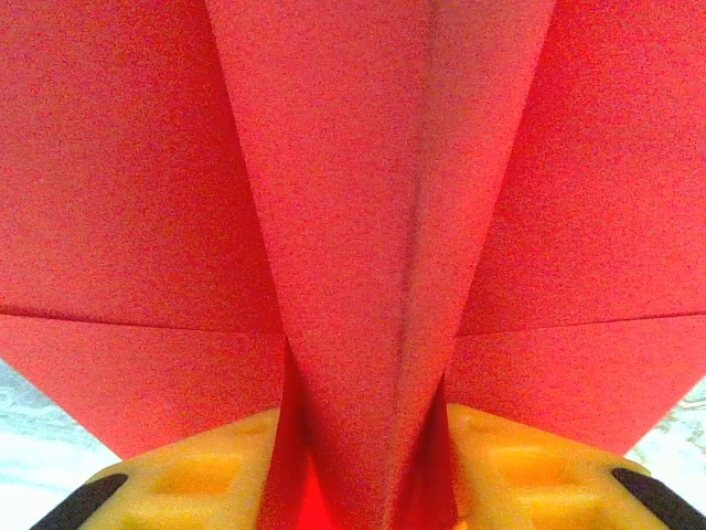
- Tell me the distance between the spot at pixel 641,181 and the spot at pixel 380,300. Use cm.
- 5 cm
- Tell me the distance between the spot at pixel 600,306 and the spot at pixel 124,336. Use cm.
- 9 cm
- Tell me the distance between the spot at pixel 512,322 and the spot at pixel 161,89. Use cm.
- 8 cm
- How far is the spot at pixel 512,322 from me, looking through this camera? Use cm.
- 9 cm
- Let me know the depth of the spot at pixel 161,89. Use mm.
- 70 mm
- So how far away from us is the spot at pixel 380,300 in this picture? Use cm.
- 7 cm
